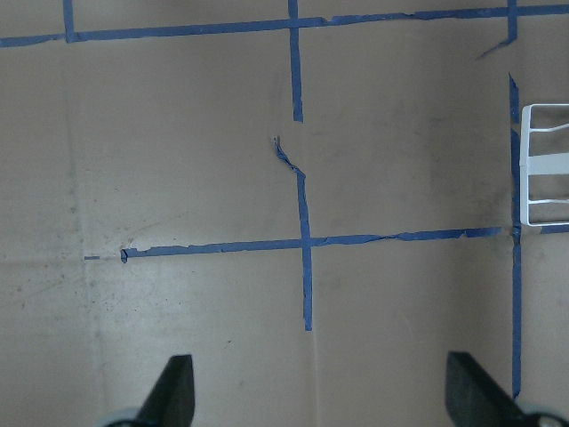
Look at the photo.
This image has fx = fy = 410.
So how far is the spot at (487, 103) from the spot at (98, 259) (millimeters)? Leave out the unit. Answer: 464
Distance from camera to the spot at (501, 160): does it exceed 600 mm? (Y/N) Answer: N
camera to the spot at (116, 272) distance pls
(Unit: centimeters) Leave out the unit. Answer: 46.2
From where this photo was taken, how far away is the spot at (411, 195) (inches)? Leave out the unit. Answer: 18.0
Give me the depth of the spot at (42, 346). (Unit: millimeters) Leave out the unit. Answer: 469
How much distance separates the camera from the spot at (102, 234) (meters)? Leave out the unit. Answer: 0.458
